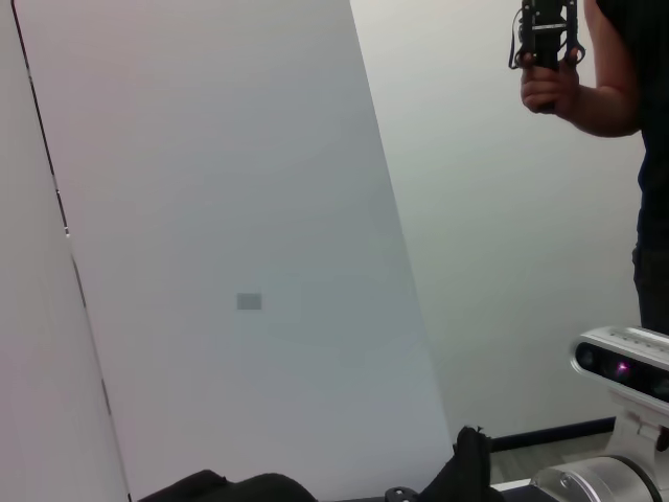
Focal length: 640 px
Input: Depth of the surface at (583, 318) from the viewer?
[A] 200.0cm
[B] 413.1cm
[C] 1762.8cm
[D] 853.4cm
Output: A
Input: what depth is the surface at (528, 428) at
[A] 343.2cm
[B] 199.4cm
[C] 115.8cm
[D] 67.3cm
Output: B
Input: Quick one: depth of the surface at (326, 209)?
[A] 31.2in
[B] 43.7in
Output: A
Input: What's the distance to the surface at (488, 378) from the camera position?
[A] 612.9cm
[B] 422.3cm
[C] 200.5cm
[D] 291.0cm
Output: C
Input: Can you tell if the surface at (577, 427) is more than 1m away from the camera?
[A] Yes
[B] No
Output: A
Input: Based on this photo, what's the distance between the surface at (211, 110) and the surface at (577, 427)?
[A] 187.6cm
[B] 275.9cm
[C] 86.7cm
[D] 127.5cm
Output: A
